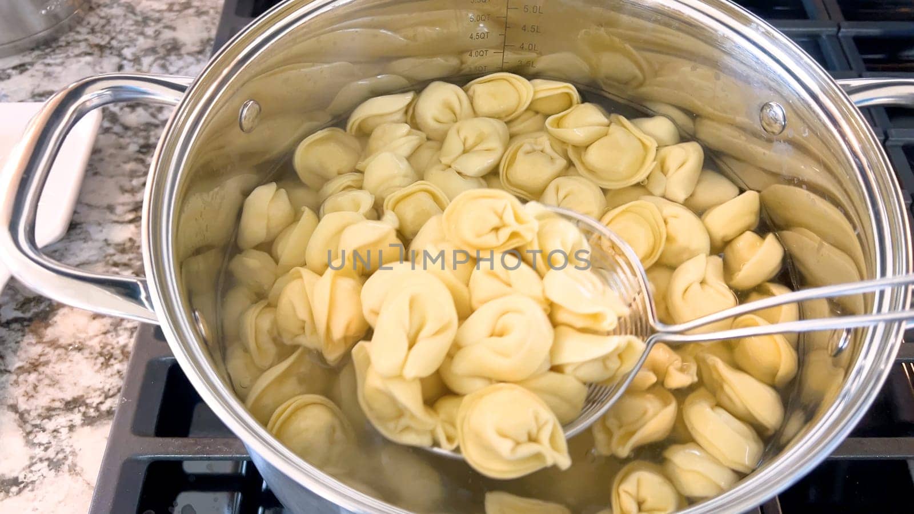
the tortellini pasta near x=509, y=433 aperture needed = 3.5 centimetres
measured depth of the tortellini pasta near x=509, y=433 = 22.0 centimetres
